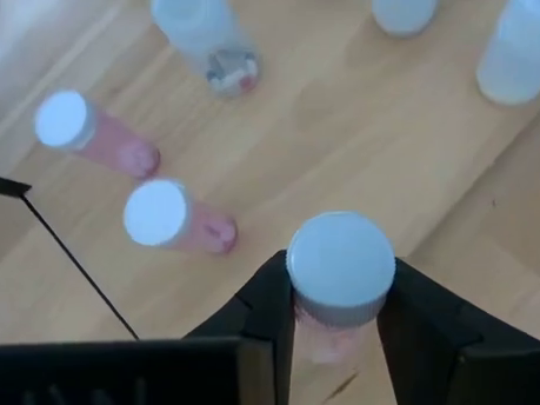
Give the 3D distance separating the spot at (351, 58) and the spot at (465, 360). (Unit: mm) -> A string stretched from the spot at (351, 58) to the spot at (465, 360) would measure 192 mm.
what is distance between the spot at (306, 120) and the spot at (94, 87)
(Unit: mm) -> The spot at (94, 87) lies at a distance from the spot at (306, 120) of about 192 mm.
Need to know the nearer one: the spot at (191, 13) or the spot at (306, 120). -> Comparing the spot at (191, 13) with the spot at (306, 120), the nearer to the camera is the spot at (191, 13).
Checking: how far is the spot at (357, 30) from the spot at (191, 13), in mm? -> The 3D distance between the spot at (357, 30) and the spot at (191, 13) comes to 95 mm.
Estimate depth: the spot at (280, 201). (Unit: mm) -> The z-distance from the camera to the spot at (280, 201) is 205 mm.
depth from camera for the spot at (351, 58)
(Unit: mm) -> The distance from the camera to the spot at (351, 58) is 213 mm.
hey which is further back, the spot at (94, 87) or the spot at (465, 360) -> Of the pair the spot at (94, 87) and the spot at (465, 360), the one farther out is the spot at (94, 87).
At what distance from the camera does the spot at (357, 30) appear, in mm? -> The camera depth at the spot at (357, 30) is 215 mm.
